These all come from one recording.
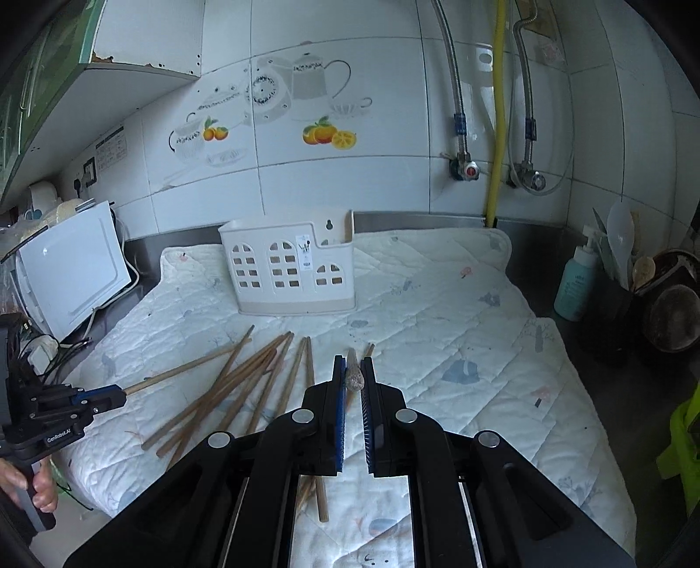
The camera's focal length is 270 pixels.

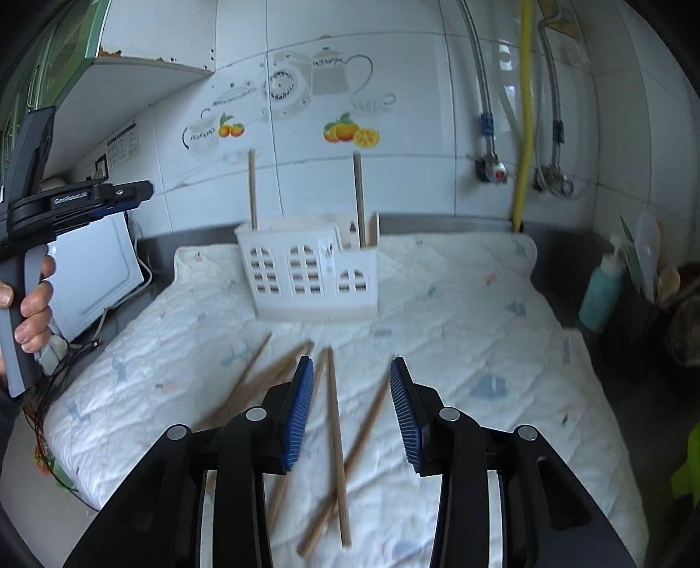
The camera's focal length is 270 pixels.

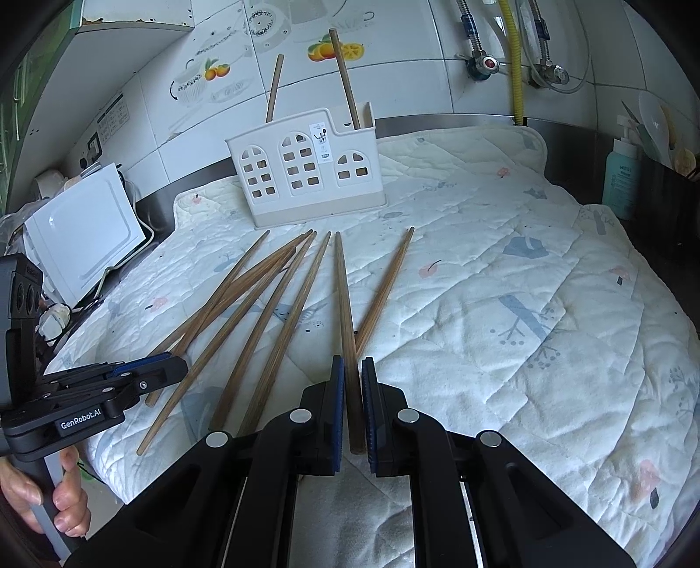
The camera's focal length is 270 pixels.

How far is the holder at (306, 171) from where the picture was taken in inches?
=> Depth: 12.1 inches.
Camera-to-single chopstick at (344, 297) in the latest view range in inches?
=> Approximately 7.3 inches.
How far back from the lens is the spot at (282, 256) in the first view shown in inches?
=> Roughly 14.2 inches.
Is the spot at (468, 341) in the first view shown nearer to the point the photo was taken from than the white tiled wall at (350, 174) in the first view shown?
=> Yes.
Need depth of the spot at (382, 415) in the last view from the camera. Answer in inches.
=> The depth is 3.2 inches.
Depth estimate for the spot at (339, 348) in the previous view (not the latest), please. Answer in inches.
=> 13.3 inches.
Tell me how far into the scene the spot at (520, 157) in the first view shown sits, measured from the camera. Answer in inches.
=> The depth is 14.9 inches.
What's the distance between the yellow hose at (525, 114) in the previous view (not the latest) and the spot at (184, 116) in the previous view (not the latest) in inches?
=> roughly 26.8 inches
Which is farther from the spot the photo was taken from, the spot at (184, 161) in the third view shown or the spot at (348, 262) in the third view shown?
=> The farther one is the spot at (184, 161) in the third view shown.
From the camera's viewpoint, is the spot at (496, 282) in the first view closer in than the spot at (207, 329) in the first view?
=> No.
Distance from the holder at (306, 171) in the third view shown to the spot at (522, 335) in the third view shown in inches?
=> I get 11.6 inches.
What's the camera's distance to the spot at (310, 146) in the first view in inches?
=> Roughly 17.6 inches from the viewpoint.
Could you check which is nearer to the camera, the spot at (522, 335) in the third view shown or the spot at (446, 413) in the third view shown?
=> The spot at (446, 413) in the third view shown is in front.
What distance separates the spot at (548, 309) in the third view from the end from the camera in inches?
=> The depth is 15.0 inches.
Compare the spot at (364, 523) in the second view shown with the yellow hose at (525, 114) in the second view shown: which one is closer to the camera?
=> Going with the spot at (364, 523) in the second view shown.
